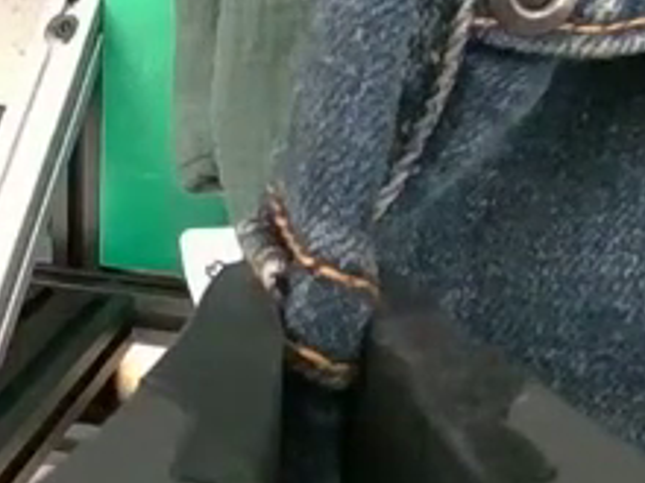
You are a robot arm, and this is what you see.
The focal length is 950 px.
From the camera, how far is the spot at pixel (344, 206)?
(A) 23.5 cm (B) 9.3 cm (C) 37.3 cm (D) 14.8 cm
(B) 9.3 cm
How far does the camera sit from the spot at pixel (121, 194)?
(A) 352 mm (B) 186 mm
(A) 352 mm
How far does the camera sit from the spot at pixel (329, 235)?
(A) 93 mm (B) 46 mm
(A) 93 mm
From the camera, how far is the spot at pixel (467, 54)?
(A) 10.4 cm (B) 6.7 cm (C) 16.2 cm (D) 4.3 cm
(A) 10.4 cm
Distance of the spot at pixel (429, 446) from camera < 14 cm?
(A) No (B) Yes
(B) Yes
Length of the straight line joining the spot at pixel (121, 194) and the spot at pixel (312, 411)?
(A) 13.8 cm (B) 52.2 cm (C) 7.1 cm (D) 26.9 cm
(D) 26.9 cm
